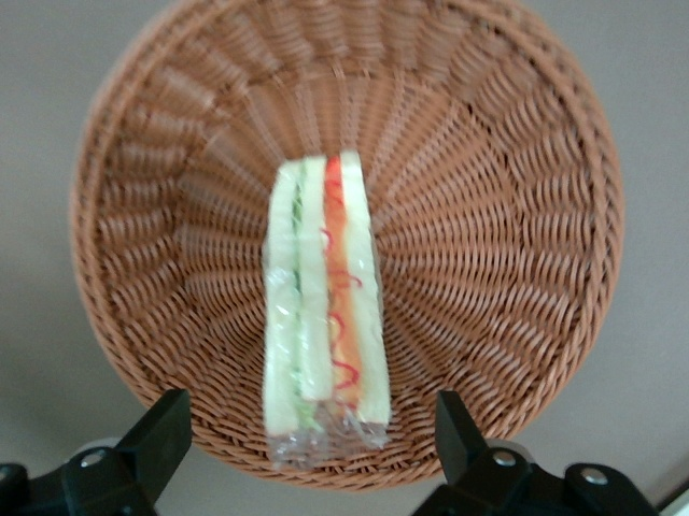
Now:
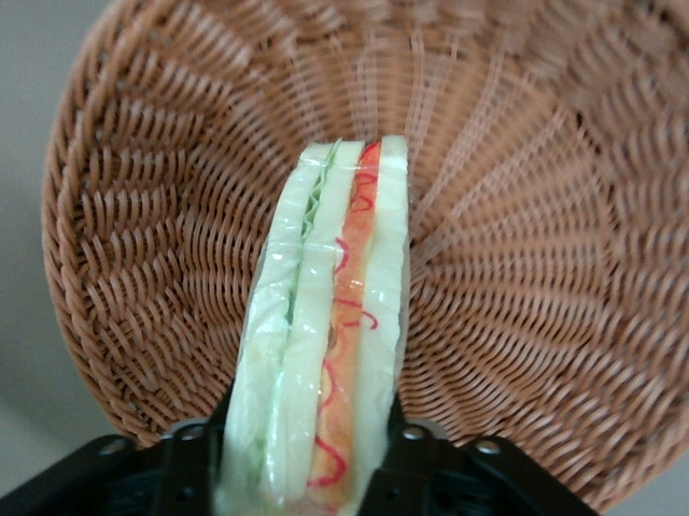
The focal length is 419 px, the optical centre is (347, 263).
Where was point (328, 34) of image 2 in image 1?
[271, 75]
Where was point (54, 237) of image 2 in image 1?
[82, 256]
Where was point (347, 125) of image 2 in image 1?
[296, 139]
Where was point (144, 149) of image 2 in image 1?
[143, 181]
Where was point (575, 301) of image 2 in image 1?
[497, 250]
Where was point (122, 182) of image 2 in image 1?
[128, 208]
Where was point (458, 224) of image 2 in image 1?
[394, 202]
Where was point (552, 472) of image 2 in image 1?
[501, 387]
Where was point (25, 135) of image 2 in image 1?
[42, 188]
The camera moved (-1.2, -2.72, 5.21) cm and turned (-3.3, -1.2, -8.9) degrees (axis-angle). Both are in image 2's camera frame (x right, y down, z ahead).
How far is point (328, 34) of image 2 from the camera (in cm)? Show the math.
Same point in image 1: (271, 75)
Lens distortion: small
Without the rotation = (271, 75) rotated by (3.3, 1.2, 8.9) degrees = (311, 37)
Shift in x = 311 − 328 = -17 px
Pixels from centre = 311 − 347 = -36 px
Depth = (focal length × move right − pixels from centre × move ahead) / shift = (419 × (-1.2) − (-36) × 5.21) / (-17) = (-502.8 − (-187.56)) / (-17) = -315.24 / (-17) = 18.5 cm
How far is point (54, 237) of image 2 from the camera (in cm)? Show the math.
Same point in image 1: (82, 256)
Lens distortion: small
Without the rotation = (82, 256) rotated by (3.3, 1.2, 8.9) degrees = (99, 192)
Shift in x = 99 − 54 = 45 px
Pixels from centre = 99 − 347 = -248 px
Depth = (focal length × move right − pixels from centre × move ahead) / shift = (419 × (-1.2) − (-248) × 5.21) / 45 = (-502.8 − (-1292.08)) / 45 = 789.28 / 45 = 17.5 cm
